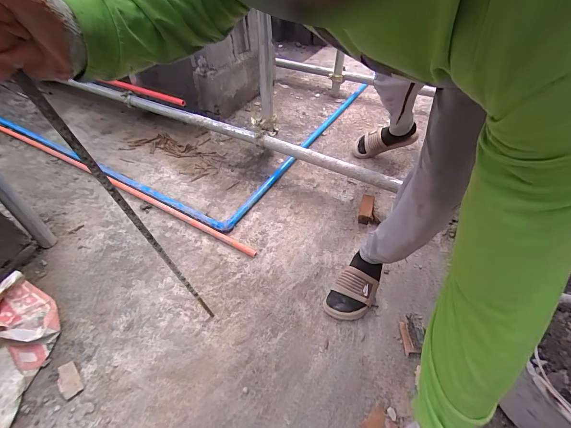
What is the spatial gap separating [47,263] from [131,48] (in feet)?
2.885

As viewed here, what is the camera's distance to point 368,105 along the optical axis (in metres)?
1.623

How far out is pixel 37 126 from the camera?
1.421 metres

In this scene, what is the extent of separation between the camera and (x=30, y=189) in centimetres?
109.9

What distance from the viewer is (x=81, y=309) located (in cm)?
80.9

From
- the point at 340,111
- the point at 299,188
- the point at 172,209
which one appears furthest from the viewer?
the point at 340,111

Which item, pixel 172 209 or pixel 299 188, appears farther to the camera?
pixel 299 188

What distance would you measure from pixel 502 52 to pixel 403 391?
0.741 metres

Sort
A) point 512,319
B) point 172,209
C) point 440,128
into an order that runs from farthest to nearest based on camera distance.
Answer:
point 172,209
point 440,128
point 512,319

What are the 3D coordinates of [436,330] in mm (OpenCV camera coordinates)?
(171, 132, 336)

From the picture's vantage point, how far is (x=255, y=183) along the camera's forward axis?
46.70 inches

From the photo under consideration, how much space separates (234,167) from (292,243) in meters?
0.462

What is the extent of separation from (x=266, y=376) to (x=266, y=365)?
0.026m

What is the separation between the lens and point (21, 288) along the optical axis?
81.6 centimetres

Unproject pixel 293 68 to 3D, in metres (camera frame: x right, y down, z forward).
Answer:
(0.050, -0.915, 1.863)

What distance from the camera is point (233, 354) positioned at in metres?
0.736

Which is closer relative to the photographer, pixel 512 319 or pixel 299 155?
pixel 512 319

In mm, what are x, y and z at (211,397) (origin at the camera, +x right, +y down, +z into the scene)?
(-167, 416, 674)

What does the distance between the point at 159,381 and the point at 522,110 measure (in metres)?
0.814

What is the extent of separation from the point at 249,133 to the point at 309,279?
64.0 cm

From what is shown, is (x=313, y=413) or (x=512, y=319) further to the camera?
(x=313, y=413)

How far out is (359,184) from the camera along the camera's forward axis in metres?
1.167

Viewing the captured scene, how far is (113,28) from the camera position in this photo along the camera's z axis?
0.965ft
